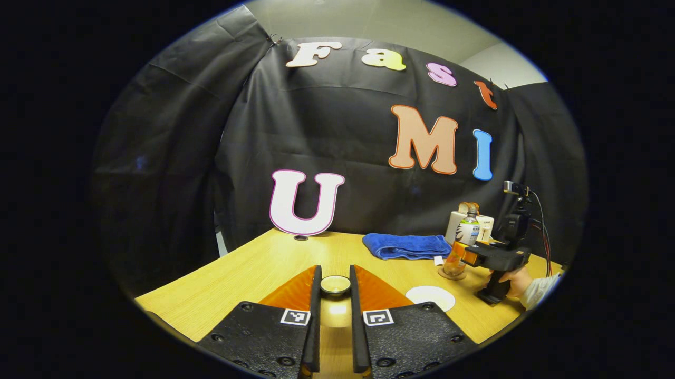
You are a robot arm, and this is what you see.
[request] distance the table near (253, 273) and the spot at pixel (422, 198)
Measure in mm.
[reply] 690 millimeters
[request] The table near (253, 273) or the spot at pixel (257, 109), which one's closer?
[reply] The table near (253, 273)
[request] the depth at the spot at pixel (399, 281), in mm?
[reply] 320 millimeters
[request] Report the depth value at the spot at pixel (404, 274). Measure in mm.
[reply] 357 millimeters
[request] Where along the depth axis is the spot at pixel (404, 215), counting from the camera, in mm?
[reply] 693 millimeters
